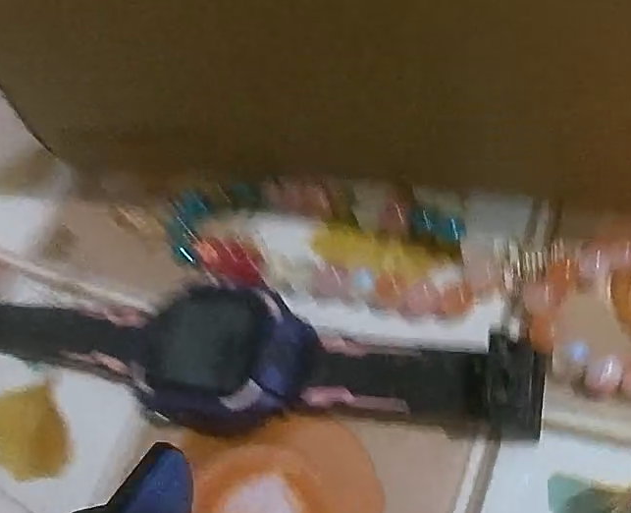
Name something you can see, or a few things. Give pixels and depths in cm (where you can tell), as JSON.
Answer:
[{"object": "multicoloured bead bracelet", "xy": [321, 231]}, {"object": "dark digital watch", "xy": [223, 354], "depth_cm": 17.1}]

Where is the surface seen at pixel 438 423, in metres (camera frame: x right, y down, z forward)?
(0.034, 0.047, 0.164)

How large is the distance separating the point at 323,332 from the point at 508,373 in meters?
0.060

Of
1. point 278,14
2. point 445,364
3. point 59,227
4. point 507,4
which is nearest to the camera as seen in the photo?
point 507,4

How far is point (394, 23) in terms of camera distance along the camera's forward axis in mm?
129

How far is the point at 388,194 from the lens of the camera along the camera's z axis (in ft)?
0.625

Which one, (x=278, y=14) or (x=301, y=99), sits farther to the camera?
(x=301, y=99)

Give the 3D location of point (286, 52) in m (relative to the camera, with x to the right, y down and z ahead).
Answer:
(-0.009, -0.052, 0.150)

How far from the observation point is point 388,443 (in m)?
0.165

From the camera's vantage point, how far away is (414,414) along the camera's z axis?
6.30 inches

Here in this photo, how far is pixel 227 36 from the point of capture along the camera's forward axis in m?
0.153

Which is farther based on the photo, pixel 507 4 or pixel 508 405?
pixel 508 405

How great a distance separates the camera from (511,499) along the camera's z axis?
0.475ft

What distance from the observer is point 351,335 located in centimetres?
18.8

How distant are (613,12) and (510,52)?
26 millimetres

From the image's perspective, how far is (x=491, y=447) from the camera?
0.155 metres

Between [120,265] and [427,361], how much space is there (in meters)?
0.136
